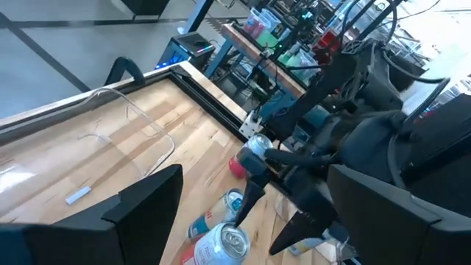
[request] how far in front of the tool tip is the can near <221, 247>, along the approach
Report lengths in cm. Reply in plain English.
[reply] The can near <221, 247> is 16.8cm ahead.
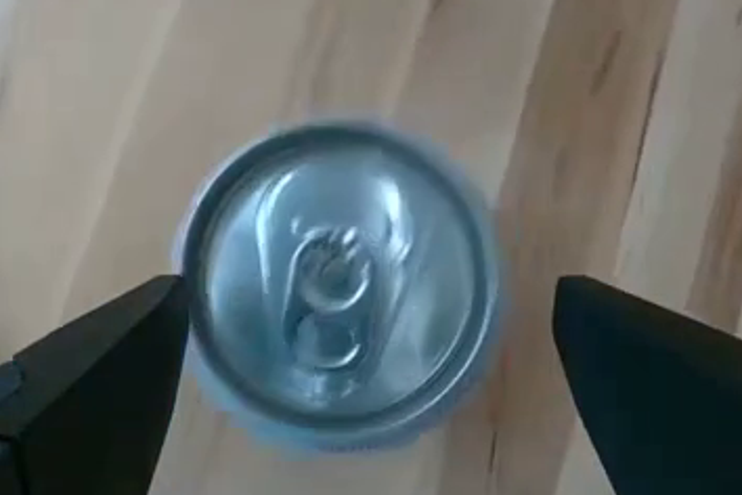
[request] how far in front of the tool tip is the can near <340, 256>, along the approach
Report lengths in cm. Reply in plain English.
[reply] The can near <340, 256> is 0.9cm ahead.
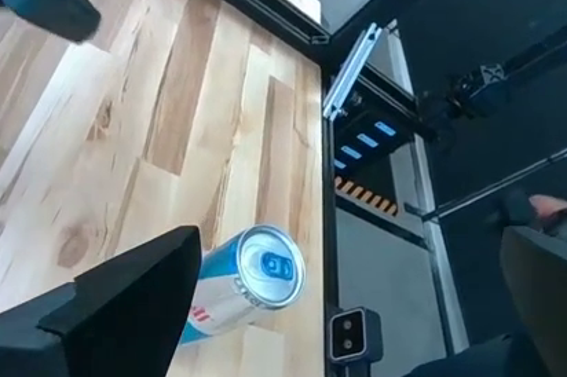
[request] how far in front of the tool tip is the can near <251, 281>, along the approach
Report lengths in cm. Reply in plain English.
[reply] The can near <251, 281> is 12.6cm ahead.
